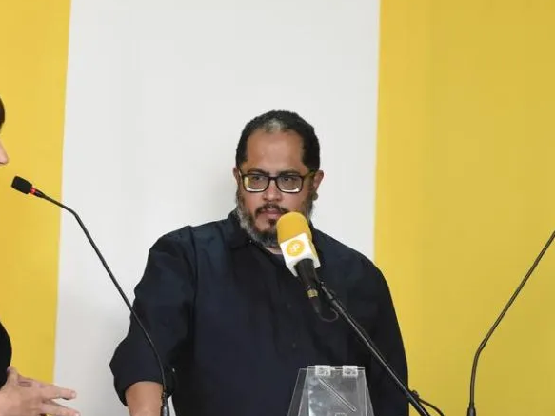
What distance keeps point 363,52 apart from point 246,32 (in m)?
0.40

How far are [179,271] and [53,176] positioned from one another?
130cm

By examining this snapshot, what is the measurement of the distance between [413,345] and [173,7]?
139 centimetres

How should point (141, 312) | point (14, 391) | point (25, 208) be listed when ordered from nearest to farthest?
point (14, 391) < point (141, 312) < point (25, 208)

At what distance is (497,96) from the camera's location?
14.9 ft

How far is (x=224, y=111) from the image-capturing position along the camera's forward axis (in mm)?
4447

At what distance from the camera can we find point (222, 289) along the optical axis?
3214mm

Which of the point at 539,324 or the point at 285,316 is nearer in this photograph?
the point at 285,316

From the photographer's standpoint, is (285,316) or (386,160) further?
(386,160)

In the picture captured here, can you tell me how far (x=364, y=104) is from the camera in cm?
450

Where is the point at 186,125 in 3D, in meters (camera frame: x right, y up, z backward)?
(-0.30, 0.28, -4.43)

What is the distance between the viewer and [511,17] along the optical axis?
457 centimetres

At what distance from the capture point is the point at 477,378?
4.35m

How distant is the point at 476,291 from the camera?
444cm

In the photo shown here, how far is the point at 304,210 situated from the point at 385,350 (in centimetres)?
41

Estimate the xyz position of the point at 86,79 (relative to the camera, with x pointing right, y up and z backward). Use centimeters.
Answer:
(-64, 43, -443)

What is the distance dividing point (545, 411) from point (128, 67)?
5.95 ft

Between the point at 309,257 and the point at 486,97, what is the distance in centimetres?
223

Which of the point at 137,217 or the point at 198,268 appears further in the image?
the point at 137,217

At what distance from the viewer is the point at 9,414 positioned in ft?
7.69

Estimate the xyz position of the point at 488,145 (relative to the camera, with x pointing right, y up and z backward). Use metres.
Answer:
(0.72, 0.21, -4.51)

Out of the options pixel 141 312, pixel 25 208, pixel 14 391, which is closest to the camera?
pixel 14 391

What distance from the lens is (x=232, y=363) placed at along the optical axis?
3.16m
